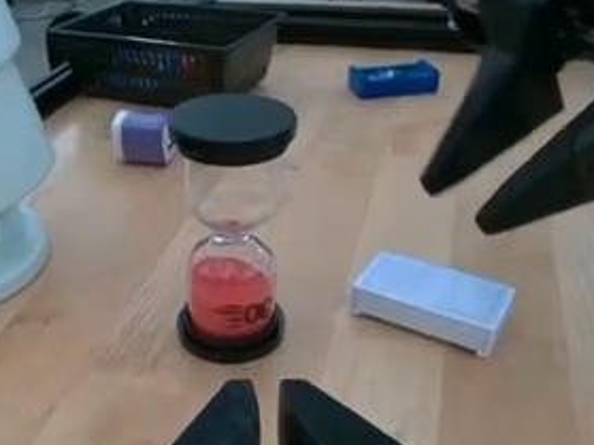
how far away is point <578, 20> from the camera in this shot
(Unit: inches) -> approx. 11 in
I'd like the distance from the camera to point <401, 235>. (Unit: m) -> approx. 0.37 m
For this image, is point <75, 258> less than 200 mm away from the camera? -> nope
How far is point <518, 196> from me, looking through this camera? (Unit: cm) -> approx. 24 cm
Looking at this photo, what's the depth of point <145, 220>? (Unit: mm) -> approx. 378 mm
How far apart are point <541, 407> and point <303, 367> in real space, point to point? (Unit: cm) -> approx. 9 cm
